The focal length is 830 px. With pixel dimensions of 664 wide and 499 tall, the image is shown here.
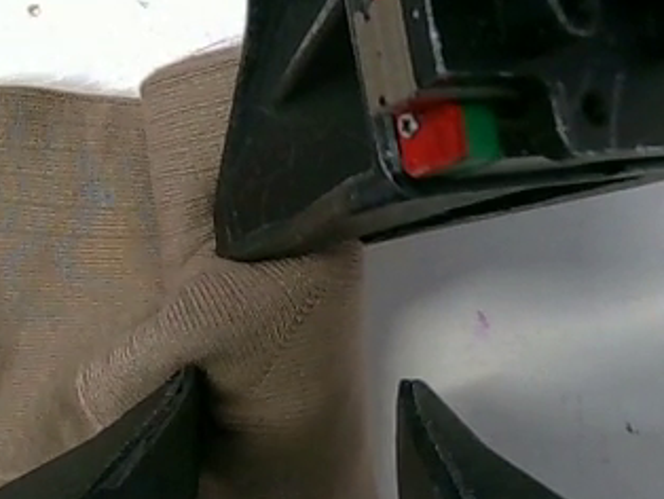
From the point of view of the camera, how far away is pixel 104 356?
6.66 inches

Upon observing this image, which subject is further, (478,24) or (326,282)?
(326,282)

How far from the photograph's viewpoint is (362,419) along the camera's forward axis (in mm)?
159

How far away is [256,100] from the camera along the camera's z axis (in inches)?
5.25

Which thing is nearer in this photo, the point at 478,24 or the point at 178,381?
the point at 478,24

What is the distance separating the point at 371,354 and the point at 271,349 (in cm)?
3.6

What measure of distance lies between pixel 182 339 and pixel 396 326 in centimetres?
4.9

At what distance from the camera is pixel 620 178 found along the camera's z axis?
102mm

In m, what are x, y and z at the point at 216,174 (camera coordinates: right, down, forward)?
(-0.022, -0.014, 0.156)

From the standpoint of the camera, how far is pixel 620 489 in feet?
0.559

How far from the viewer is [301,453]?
0.152 meters

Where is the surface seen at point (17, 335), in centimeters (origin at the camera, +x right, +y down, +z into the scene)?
(-6.7, 1.8, 17.6)

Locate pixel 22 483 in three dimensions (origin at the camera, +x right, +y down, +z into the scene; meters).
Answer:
(-0.035, 0.027, 0.093)

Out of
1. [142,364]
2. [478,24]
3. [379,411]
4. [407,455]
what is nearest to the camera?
[478,24]

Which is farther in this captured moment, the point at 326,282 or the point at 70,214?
the point at 70,214

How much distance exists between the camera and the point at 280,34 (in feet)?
0.409

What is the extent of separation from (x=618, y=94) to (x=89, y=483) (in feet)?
0.226

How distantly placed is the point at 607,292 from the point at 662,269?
0.042ft

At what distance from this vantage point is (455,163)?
0.073 metres

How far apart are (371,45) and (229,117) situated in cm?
8.3

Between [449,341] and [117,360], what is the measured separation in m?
0.069

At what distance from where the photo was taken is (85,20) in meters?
0.189

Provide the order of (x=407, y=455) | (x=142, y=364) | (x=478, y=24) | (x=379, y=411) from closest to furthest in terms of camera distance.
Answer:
(x=478, y=24)
(x=407, y=455)
(x=142, y=364)
(x=379, y=411)
